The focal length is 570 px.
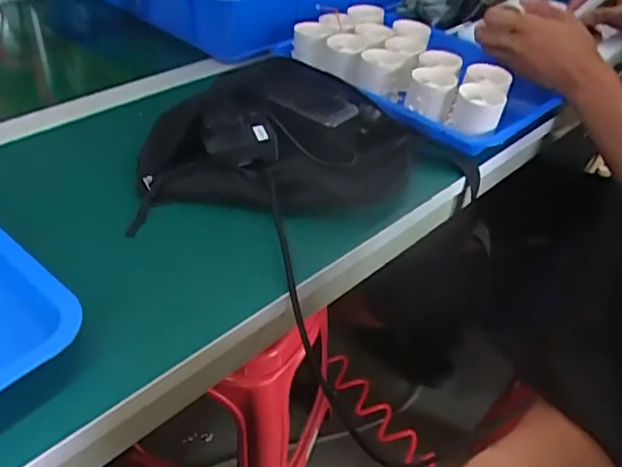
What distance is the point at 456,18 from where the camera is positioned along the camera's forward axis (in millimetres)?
892

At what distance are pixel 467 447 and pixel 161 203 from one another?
2.603 ft

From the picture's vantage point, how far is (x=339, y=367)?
3.707 ft

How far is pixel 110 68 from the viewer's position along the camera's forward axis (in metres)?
1.116

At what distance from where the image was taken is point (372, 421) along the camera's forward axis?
3.768 feet

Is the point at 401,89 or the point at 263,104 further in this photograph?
the point at 401,89

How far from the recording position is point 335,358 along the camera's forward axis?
1.127 metres

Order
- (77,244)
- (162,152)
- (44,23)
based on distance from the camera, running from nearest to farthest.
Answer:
(162,152) → (77,244) → (44,23)

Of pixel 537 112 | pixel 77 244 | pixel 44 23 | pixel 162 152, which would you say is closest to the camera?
pixel 162 152

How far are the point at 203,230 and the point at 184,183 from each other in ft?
0.164

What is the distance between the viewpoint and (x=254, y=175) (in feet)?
1.828

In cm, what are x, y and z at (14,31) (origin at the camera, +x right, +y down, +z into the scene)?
(-61.7, -42.0, 114.2)

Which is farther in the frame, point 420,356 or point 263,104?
point 420,356

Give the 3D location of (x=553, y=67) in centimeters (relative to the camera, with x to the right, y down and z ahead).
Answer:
(28.2, -19.4, 68.4)

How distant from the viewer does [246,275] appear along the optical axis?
1.955 ft

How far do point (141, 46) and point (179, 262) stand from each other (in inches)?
23.75

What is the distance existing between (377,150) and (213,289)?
0.744ft

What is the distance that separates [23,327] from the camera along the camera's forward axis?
0.404 metres

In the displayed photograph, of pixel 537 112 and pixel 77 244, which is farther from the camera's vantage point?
pixel 537 112

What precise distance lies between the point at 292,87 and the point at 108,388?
15.54 inches

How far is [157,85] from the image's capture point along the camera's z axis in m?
0.769

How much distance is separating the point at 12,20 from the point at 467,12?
895 millimetres

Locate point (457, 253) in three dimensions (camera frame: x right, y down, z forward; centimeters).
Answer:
(26.5, 3.6, 105.5)
